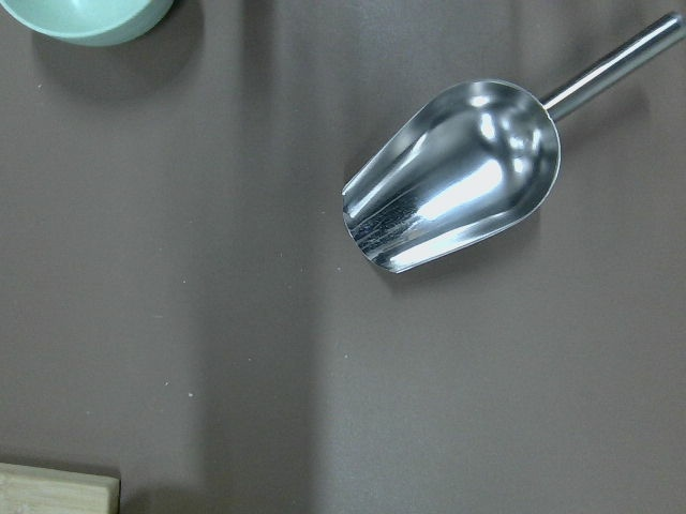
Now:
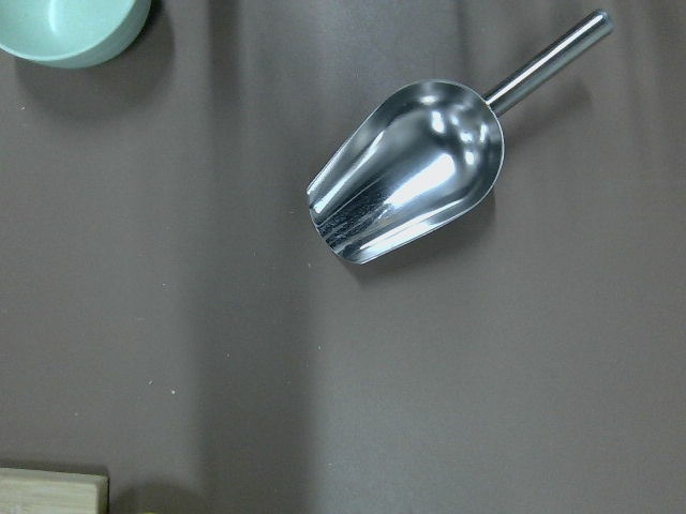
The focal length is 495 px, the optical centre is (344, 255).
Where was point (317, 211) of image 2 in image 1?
[351, 215]
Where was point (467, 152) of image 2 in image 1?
[516, 159]
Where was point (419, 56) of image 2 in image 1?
[467, 51]
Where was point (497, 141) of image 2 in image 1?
[553, 150]
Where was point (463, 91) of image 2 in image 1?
[518, 93]
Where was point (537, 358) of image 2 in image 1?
[575, 379]
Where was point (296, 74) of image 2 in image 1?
[333, 64]
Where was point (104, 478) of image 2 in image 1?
[116, 480]
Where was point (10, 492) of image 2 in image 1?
[17, 491]
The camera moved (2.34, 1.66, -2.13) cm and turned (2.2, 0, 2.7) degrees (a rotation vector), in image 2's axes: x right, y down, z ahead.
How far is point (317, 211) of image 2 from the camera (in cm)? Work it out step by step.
Match in image 1: (351, 215)
Lens distortion: small
With the camera's turn undone = (351, 215) rotated by (-2.2, 0, -2.7) degrees = (350, 234)
Shift in x = 350 - 317 = 33 px
Pixels from centre = 350 - 344 = 6 px
Depth = (focal length * move right - pixels from centre * move ahead) / shift = (495 * 2.34 - 6 * (-2.13)) / 33 = (1158.3 - (-12.78)) / 33 = 1171.08 / 33 = 35.5 cm
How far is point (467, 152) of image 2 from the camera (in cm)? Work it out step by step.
Match in image 1: (516, 159)
Lens distortion: small
With the camera's turn undone = (516, 159) rotated by (-2.2, 0, -2.7) degrees = (511, 171)
Shift in x = 511 - 467 = 44 px
Pixels from centre = 511 - 344 = 167 px
Depth = (focal length * move right - pixels from centre * move ahead) / shift = (495 * 2.34 - 167 * (-2.13)) / 44 = (1158.3 - (-355.71)) / 44 = 1514.01 / 44 = 34.4 cm
